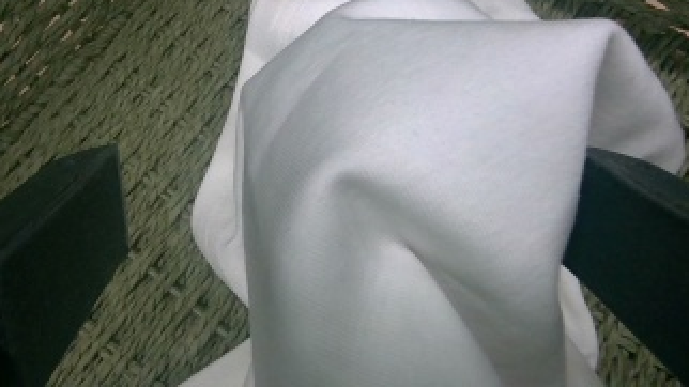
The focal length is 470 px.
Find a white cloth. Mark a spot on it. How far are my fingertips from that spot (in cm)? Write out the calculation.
Where the fingertips would meet: pixel (335, 165), depth ≈ 11.2 cm
White cloth: pixel (426, 103), depth ≈ 8.1 cm
Ahead = object depth - fingertip depth = 8.1 - 11.2 = -3.1 cm
Right of the fingertips ≈ 1.4 cm
Down from the fingertips ≈ -1.3 cm
Straight-line distance = √(ahead² + right² + down²) = √((-3.1)² + 1.4² + (-1.3)²) = 3.6 cm
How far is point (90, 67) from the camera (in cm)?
18.5
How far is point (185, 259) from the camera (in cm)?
15.6
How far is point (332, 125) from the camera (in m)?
0.082
